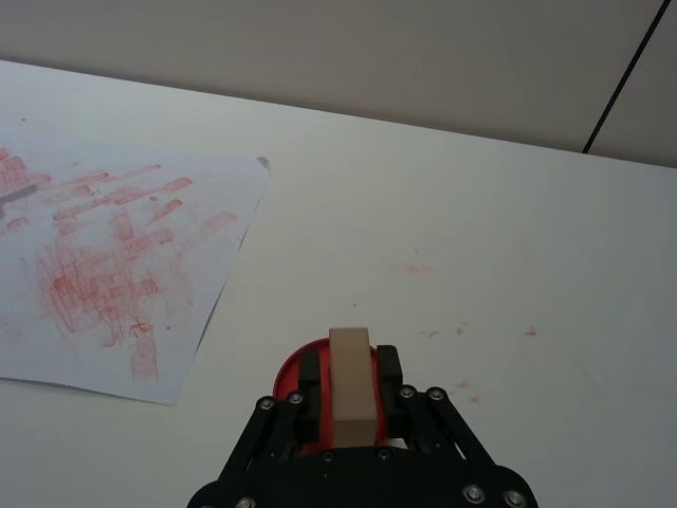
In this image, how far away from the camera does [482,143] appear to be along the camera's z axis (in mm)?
395

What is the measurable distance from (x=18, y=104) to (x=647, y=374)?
537 millimetres

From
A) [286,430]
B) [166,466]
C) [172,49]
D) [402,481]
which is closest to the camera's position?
[402,481]

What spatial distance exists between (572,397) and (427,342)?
8.6 centimetres

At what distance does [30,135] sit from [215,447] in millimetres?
314

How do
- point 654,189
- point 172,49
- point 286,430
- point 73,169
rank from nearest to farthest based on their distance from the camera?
point 286,430, point 73,169, point 654,189, point 172,49

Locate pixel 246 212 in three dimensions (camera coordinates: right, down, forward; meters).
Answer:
(-0.070, -0.031, 0.310)

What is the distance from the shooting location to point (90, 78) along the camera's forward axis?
1.364 feet

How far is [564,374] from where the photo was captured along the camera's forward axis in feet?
0.795

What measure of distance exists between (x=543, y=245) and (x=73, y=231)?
1.112 feet

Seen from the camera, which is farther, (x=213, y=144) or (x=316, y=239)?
(x=213, y=144)

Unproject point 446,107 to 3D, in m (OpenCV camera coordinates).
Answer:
(0.105, -0.145, 0.410)

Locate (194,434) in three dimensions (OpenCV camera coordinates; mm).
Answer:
(-72, 89, 204)

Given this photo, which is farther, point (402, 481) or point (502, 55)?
point (502, 55)

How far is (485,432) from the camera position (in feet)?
0.716

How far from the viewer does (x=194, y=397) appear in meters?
0.217

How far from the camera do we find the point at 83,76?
1.371ft

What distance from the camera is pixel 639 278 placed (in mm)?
297

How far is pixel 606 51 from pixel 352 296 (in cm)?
31.1

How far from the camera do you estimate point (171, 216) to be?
0.986 ft

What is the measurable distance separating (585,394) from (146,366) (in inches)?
9.71

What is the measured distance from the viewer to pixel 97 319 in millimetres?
244

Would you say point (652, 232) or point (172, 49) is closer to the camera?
point (652, 232)
